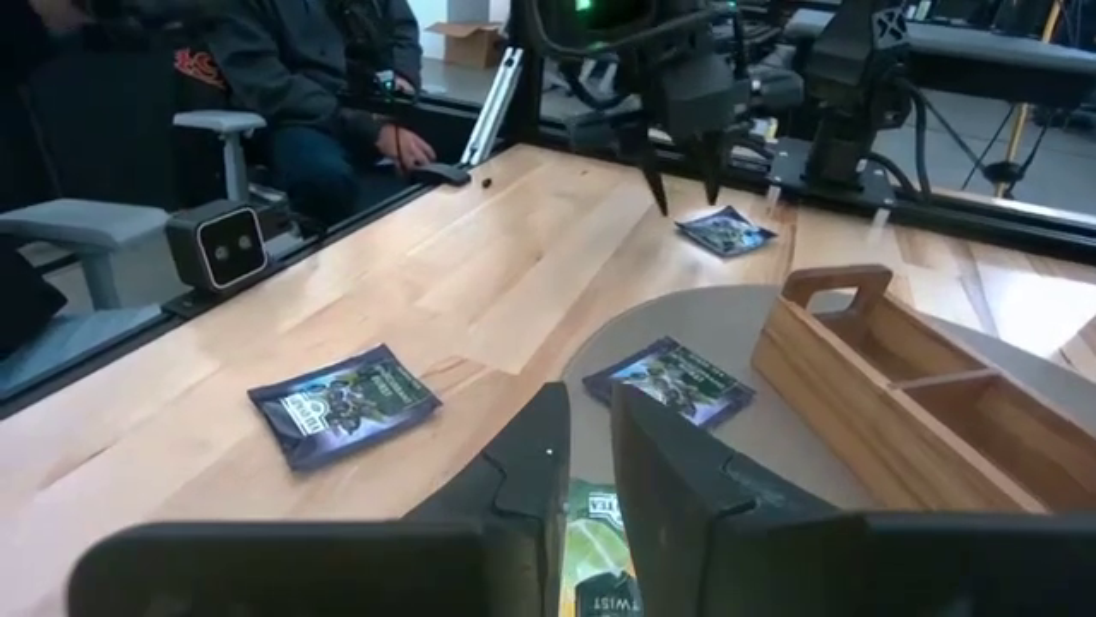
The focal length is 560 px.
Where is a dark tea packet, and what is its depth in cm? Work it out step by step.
Location: (339, 408)
Opposite edges: (275, 432), (411, 375)
Size in pixels = √((411 - 275)² + (432 - 375)²) = 147 px
Physical size ≈ 7.2 cm
Distance from the camera = focal length · physical size / size in pixels = 560 · 7.2 / 147 = 27.4 cm
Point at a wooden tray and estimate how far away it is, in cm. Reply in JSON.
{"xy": [953, 443], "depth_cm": 22.3}
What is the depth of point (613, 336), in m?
0.35
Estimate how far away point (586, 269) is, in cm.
42.9
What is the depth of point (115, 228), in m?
0.73
